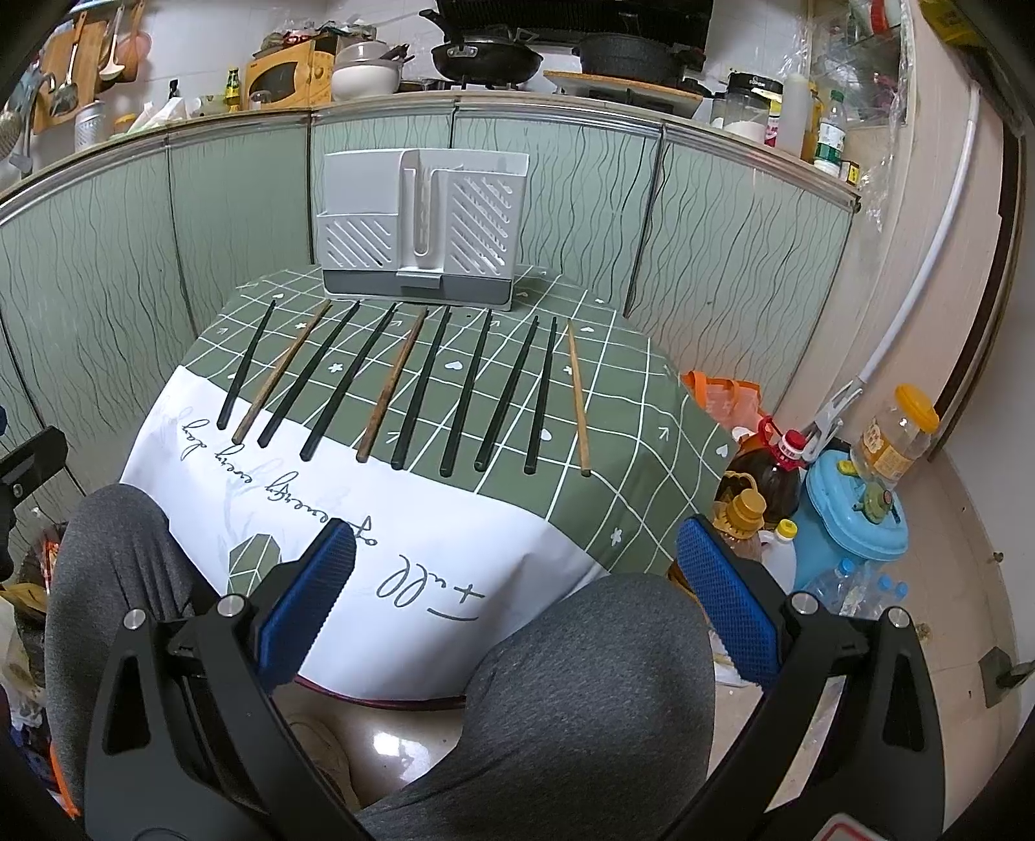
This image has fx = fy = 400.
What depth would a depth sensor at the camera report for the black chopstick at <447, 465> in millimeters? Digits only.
263
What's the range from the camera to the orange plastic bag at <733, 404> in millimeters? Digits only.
744
